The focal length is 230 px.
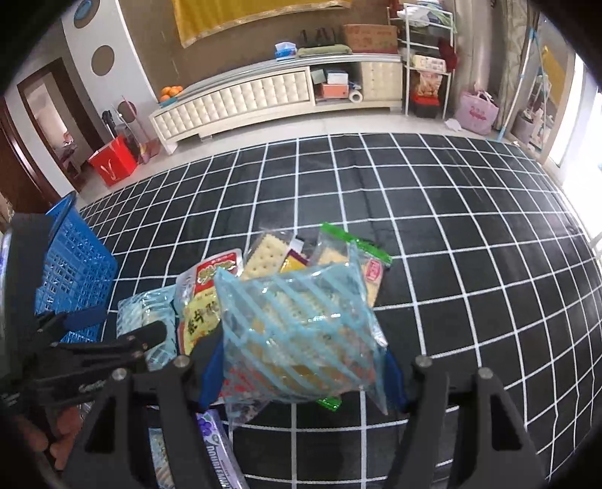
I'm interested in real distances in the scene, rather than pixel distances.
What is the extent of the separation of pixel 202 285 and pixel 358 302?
154 millimetres

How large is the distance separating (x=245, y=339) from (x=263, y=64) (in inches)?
61.68

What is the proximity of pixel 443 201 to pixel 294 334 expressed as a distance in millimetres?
233

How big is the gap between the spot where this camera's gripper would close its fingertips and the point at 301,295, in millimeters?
39

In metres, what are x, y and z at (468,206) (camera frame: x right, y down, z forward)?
(0.194, -0.057, 0.214)

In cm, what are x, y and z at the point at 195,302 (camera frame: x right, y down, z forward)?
(-9.4, 4.2, 18.6)

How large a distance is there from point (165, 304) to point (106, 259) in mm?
152

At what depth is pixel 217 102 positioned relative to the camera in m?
1.154

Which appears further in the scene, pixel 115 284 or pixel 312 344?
pixel 115 284

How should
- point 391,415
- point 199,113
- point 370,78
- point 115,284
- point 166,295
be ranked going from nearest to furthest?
point 391,415 < point 166,295 < point 115,284 < point 370,78 < point 199,113

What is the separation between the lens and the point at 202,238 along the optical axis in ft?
0.823

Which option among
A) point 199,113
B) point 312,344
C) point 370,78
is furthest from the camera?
point 199,113

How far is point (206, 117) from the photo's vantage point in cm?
123.8

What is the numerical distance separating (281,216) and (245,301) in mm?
161

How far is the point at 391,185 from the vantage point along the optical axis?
24.9 cm

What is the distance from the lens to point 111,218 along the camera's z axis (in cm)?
33.7

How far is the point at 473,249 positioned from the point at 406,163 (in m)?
0.147

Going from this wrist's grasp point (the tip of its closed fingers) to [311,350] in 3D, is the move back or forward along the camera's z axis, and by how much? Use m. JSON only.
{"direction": "back", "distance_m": 0.043}

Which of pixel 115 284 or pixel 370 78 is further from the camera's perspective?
pixel 370 78

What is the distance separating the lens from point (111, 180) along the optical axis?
4.651 ft

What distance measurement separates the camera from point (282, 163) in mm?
306

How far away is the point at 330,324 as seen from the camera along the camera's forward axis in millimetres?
89

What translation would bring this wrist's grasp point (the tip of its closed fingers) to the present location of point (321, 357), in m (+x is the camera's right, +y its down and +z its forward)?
(0.007, 0.005, -0.043)

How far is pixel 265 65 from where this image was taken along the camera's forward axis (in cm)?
102.4

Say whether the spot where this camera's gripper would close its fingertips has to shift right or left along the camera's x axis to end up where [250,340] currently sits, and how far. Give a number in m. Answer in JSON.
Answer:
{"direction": "left", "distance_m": 0.022}

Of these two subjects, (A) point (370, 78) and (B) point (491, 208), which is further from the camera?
(A) point (370, 78)

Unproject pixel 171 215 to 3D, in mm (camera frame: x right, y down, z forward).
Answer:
(-188, -57, 290)
